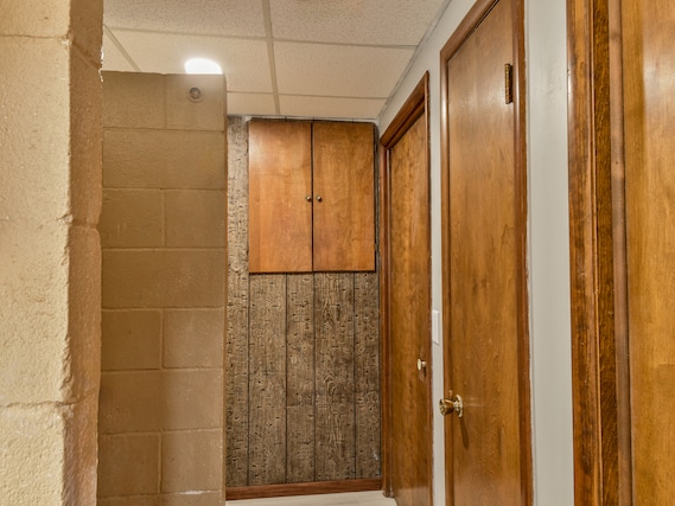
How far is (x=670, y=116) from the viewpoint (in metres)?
0.67

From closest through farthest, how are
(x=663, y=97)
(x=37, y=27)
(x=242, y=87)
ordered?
(x=37, y=27)
(x=663, y=97)
(x=242, y=87)

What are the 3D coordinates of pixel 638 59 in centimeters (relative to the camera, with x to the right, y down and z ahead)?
(50, -32, 73)

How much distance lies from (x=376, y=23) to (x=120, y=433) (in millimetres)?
1596

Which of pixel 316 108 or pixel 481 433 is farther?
pixel 316 108

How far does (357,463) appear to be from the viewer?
2.77 metres

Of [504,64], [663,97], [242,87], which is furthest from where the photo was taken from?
[242,87]

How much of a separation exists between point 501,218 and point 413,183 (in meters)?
1.09

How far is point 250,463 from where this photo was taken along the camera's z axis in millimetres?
2688

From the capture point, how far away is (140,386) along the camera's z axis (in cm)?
117

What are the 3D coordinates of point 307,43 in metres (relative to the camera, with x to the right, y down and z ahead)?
(-0.12, -0.86, 1.83)

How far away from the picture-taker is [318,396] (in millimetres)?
2748

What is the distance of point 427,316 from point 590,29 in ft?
4.20

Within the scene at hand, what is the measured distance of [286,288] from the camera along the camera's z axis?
2751 millimetres

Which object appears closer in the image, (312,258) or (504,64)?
(504,64)

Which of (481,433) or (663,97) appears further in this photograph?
(481,433)

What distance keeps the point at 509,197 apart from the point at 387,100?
61.6 inches

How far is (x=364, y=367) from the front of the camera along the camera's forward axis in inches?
110

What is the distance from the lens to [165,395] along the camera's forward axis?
1178mm

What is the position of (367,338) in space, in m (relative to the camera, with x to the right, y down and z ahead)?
(0.19, 0.54, 2.80)

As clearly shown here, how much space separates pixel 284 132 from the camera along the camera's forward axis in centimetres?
275

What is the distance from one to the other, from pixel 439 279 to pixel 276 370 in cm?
143

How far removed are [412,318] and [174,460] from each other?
1.33 m
